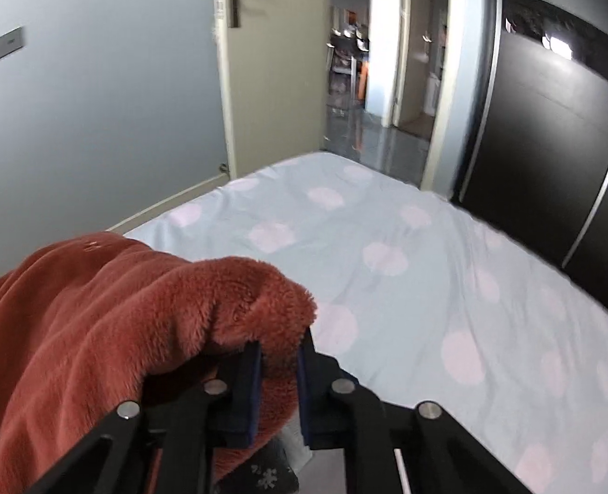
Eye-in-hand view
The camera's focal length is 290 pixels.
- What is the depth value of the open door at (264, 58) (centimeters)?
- 109.0cm.
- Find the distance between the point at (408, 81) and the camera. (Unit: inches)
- 92.6in.
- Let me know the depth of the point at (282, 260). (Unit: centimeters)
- 41.7cm.
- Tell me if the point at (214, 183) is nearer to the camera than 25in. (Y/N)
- N.
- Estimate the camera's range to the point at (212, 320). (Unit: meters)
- 0.094m.
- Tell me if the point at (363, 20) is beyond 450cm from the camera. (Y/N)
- N.
